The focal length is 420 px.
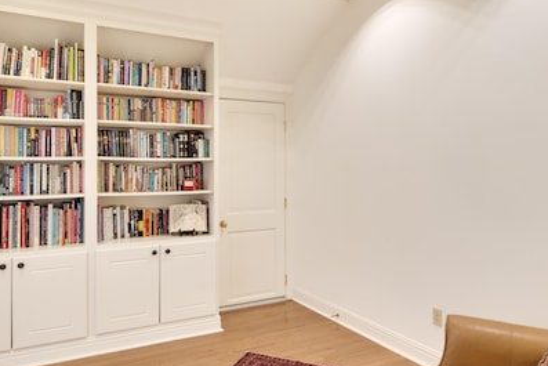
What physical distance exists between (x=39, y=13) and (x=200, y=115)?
1.34 metres

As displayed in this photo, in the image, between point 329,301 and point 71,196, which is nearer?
point 71,196

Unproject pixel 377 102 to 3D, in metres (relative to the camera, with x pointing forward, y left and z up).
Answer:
(3.27, -0.78, 0.60)

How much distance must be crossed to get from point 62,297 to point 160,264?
0.70 metres

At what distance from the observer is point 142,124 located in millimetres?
3261

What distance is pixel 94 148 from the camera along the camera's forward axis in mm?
2996

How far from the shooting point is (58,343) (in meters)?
2.82

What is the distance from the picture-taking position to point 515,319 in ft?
7.67

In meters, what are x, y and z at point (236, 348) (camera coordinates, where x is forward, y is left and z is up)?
(3.07, 0.28, -1.22)

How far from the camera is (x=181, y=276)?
3.28 m

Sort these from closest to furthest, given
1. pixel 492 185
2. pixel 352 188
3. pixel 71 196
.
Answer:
pixel 492 185 < pixel 71 196 < pixel 352 188

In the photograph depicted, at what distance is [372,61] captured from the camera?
10.9ft

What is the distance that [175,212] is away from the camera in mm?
3428

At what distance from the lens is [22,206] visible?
2.88m

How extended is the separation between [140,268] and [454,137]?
2.35 metres

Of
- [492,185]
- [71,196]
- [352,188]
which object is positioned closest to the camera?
[492,185]

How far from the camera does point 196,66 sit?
368 cm

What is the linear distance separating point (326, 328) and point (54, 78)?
284 centimetres

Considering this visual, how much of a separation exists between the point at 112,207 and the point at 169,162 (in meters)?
0.60

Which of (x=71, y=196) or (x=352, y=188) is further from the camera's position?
(x=352, y=188)

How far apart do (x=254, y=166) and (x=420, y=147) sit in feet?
5.75

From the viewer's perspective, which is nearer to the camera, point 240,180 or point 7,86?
point 7,86

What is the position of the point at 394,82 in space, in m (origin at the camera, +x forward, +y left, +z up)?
(3.13, -0.87, 0.72)
